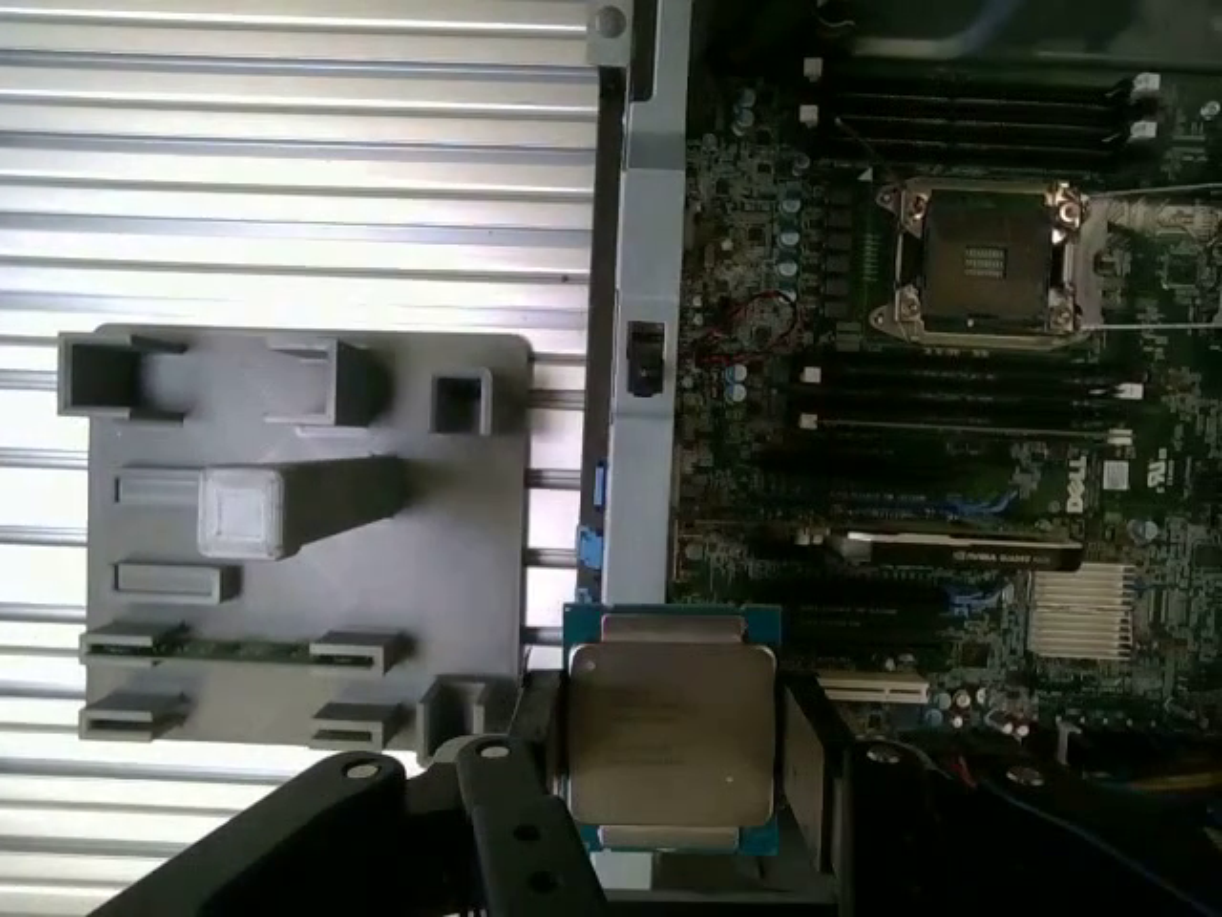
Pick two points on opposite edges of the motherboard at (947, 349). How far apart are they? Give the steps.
True size: about 30.8 cm
Edges: (947, 65), (947, 730)
Apparent size = 730 - 65 = 665 px
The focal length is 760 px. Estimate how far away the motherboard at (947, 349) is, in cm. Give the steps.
Distance from the camera = focal length * true size / apparent size = 760 * 30.8 / 665 = 35.2 cm
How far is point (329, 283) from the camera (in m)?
0.373
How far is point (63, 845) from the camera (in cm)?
38.8
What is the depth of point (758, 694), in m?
0.155
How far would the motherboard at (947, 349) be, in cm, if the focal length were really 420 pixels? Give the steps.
Distance from the camera = focal length * true size / apparent size = 420 * 30.8 / 665 = 19.5 cm
